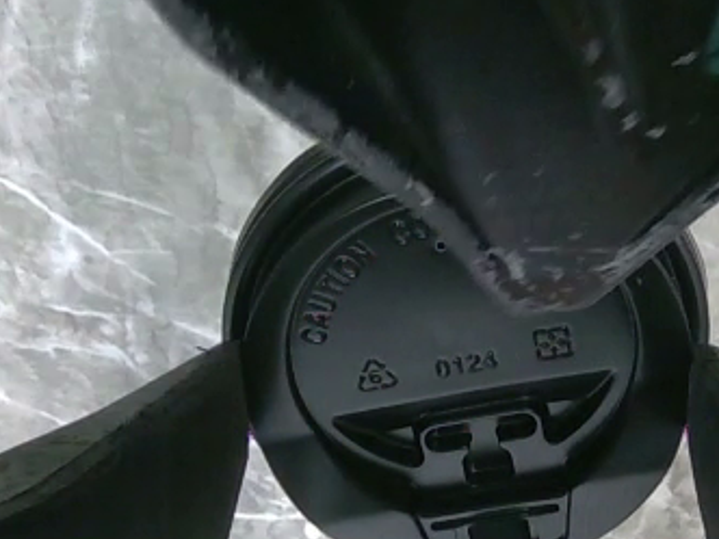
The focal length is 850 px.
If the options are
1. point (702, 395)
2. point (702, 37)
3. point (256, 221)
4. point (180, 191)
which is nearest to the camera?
point (702, 37)

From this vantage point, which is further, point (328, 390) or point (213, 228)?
point (213, 228)

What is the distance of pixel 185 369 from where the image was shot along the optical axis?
134mm

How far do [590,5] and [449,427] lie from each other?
96 millimetres

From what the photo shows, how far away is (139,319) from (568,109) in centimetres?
22.9

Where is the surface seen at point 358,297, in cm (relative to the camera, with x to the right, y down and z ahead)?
(0.0, 0.4, 13.9)

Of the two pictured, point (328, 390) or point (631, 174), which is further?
point (328, 390)

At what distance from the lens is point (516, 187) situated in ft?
0.282

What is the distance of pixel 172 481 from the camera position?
0.380 ft

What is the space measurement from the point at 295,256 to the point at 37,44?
0.146 m

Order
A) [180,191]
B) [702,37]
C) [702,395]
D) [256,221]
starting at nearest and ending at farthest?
[702,37]
[702,395]
[256,221]
[180,191]

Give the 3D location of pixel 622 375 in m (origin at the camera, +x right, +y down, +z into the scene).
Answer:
(0.045, 0.018, 0.142)

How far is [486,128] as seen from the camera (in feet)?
0.258

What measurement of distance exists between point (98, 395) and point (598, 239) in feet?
0.781

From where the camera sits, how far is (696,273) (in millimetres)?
143

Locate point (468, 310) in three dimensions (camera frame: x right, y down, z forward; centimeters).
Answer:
(1.8, 0.7, 13.9)

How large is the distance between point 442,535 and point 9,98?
17.8 centimetres

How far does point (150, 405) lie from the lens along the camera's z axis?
0.117 m

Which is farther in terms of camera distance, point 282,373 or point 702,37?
point 282,373

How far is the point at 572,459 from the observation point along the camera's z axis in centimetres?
15.0

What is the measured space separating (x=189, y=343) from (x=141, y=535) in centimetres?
18.3

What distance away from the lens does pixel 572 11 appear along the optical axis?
0.065 metres

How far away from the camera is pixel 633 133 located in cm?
7.7
